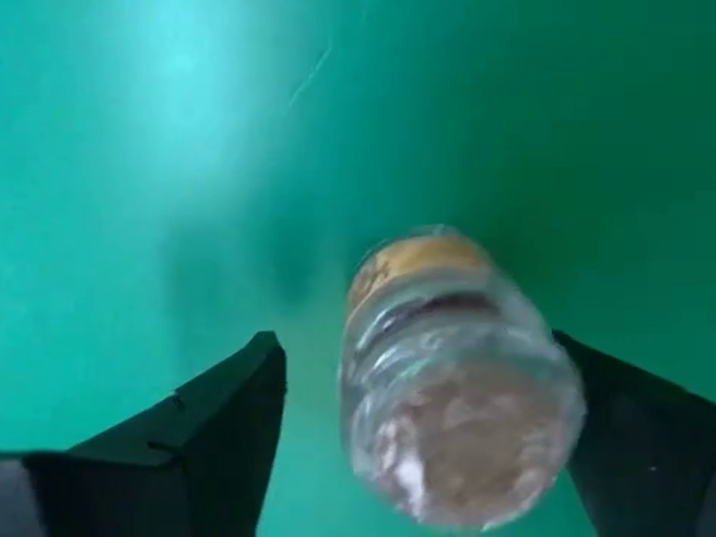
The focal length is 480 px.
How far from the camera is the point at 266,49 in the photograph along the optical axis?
0.353ft

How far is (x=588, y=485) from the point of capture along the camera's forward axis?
8.4 centimetres

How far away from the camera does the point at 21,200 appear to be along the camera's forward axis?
0.118 meters

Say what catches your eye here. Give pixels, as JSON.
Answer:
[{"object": "small jar", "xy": [458, 379]}]

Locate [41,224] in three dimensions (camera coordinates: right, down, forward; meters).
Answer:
(-0.078, -0.011, 0.120)

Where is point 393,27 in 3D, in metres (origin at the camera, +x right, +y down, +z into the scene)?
(0.008, -0.053, 0.107)

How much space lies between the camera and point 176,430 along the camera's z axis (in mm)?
63

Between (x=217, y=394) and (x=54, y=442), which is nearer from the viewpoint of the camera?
(x=217, y=394)

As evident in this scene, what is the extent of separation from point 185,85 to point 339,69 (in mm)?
35

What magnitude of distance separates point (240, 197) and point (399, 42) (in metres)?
0.052

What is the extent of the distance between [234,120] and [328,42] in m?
0.028

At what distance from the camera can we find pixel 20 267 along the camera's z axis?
12.4cm

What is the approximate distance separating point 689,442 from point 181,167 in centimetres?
11.2

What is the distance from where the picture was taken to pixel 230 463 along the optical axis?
0.072 m

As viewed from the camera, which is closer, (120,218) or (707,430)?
(707,430)

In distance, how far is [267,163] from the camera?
0.116 meters

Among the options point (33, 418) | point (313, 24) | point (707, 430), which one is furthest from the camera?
point (33, 418)

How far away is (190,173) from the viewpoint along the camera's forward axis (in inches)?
4.60
